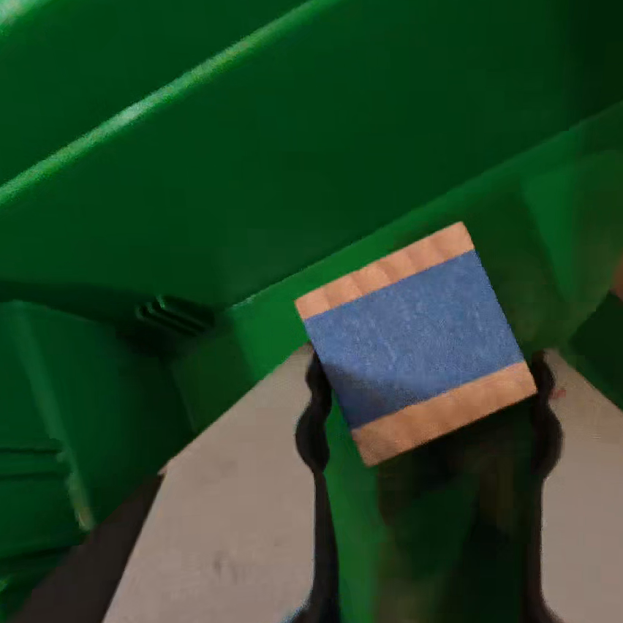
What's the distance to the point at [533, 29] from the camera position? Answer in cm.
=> 13.6 cm
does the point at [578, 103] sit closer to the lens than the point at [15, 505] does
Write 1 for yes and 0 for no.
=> 0
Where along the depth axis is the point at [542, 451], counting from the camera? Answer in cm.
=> 10.3 cm
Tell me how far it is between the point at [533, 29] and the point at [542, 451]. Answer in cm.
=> 9.5 cm
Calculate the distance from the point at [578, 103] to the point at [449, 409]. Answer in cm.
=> 10.1 cm
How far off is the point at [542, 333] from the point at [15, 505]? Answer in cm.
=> 13.4 cm
